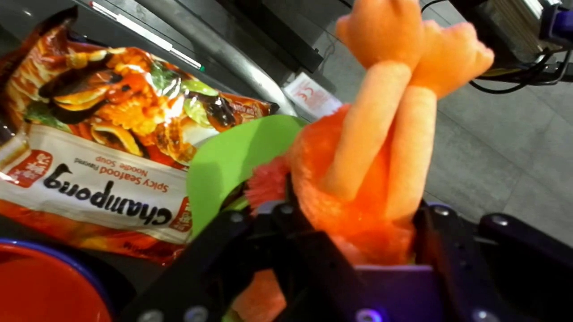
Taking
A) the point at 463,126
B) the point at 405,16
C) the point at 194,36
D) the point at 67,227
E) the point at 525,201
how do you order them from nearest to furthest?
1. the point at 405,16
2. the point at 67,227
3. the point at 194,36
4. the point at 463,126
5. the point at 525,201

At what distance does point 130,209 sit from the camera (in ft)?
0.653

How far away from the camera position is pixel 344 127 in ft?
0.400

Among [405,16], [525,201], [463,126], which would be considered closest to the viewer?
[405,16]

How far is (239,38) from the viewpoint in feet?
3.582

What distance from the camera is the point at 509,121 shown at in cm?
145.2

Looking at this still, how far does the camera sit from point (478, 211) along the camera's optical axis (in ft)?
4.869

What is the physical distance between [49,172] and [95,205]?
0.031 meters

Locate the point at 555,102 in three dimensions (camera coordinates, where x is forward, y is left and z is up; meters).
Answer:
(1.499, -1.225, 0.267)

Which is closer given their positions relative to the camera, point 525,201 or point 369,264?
point 369,264

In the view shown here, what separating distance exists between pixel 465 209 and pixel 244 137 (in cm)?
154.0

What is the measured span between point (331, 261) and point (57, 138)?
0.180 metres

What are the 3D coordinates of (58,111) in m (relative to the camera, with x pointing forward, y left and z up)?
(0.186, 0.130, 0.028)

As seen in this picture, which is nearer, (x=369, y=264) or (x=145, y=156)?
(x=369, y=264)

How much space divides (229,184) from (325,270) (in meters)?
0.096

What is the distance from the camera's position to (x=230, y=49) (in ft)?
1.071

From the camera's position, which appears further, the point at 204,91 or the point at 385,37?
the point at 204,91

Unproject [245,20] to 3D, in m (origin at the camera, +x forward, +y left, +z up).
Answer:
(1.083, 0.135, 0.465)

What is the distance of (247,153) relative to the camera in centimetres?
17.9

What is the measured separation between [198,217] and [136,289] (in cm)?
13.0

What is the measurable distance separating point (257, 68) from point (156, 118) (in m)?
0.158

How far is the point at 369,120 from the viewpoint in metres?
0.117

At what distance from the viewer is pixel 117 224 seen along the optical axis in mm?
201
